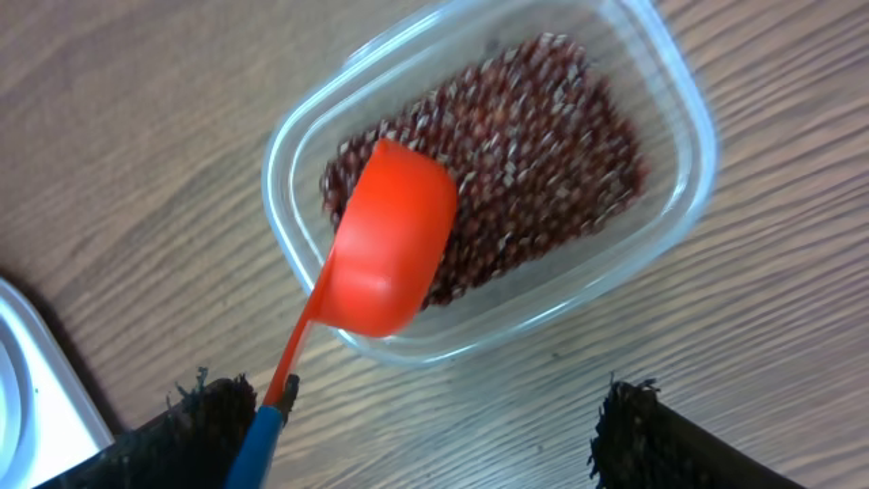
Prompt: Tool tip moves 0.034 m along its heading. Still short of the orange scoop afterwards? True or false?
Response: True

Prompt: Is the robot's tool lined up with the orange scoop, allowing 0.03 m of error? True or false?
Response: True

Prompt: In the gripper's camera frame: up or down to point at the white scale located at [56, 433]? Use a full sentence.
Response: In the camera picture, the jaws need to travel toward the white scale by going down.

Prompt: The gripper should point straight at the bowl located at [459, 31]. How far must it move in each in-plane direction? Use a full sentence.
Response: Lining up the fingers on the bowl means moving them 0.010 m right and 0.075 m up.

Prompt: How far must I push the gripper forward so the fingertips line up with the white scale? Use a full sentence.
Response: Counting only the direction the gripper points, the white scale is ahead of the jaw tips by 0.106 m.

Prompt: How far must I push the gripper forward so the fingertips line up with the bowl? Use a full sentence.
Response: The along-axis distance from the fingertips to the bowl works out to 0.108 m.

